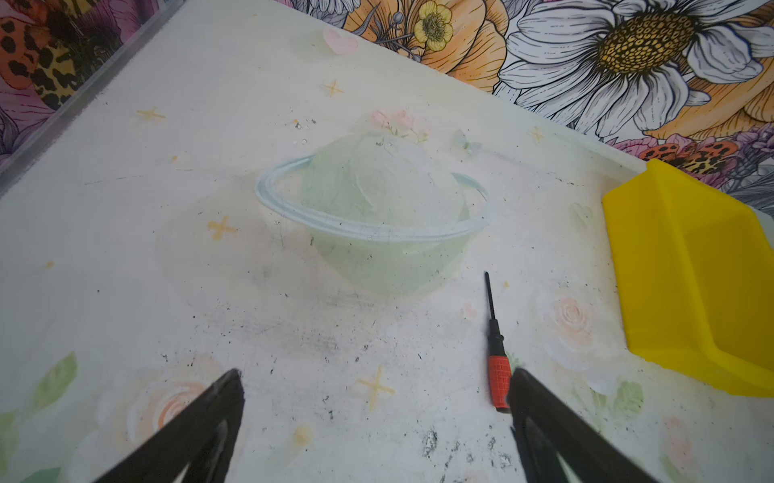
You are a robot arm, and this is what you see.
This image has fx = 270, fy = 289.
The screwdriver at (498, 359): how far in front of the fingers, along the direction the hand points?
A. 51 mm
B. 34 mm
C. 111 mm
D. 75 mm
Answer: C.
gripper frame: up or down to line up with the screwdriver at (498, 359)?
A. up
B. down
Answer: B.
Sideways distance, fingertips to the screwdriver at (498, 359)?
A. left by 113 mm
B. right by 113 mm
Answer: B.
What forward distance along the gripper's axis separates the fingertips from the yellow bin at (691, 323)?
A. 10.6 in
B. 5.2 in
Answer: B.
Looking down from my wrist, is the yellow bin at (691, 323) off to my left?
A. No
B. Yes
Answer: A.
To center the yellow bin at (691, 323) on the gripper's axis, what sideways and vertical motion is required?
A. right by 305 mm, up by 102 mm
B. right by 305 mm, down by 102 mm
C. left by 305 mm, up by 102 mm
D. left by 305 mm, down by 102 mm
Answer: B.
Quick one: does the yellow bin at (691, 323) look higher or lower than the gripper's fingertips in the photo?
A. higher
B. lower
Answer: A.
